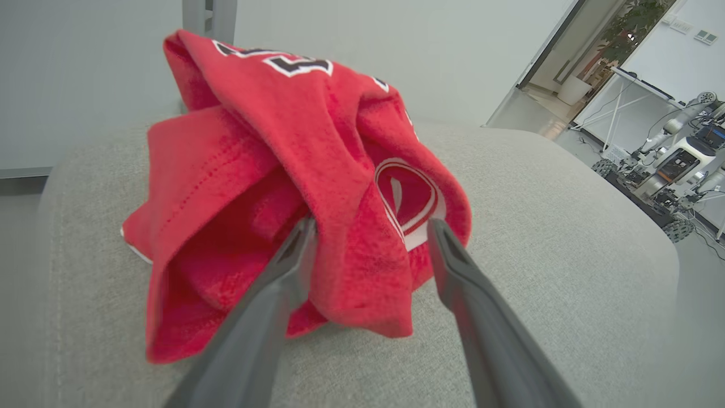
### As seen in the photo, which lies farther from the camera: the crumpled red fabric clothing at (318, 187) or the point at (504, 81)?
The point at (504, 81), it's more distant.

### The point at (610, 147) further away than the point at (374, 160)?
Yes

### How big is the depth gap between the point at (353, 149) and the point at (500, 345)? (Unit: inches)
That's about 2.1 inches.

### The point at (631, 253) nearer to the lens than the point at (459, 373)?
No

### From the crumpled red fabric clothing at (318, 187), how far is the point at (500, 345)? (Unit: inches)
Around 2.9 inches.

